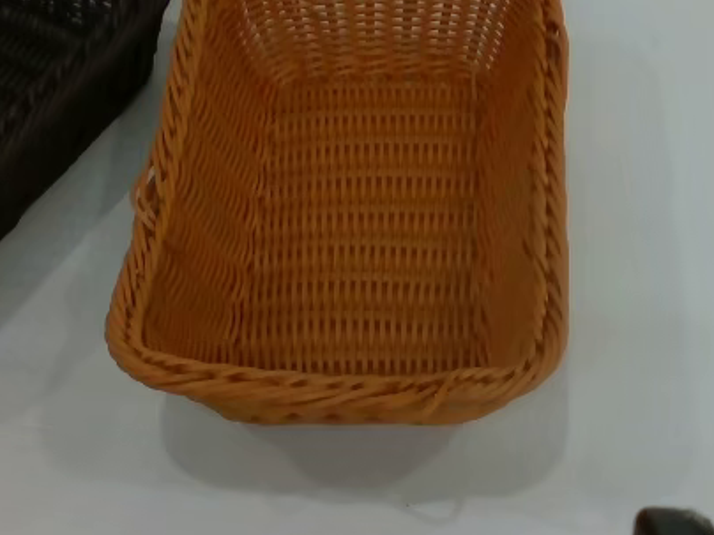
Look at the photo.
How much distance separates the camera from the brown basket at (357, 177)? (Unit: cm) Number only.
Answer: 59.2
What's the camera's distance to the spot at pixel (707, 71)? (Unit: cm) Number only.
Answer: 62.0
What depth does the camera see the spot at pixel (538, 150) at? (Unit: cm) Number only.
Answer: 49.9
Looking at this photo, what's the depth of the spot at pixel (366, 22)? (Unit: cm) Number only.
Answer: 61.5
Is the separation between the spot at pixel (151, 438) and the camera under 100 centimetres? Yes or no?
Answer: yes
From this vantage point, how far off is the spot at pixel (167, 230)? (Unit: cm) Number only.
Answer: 48.1
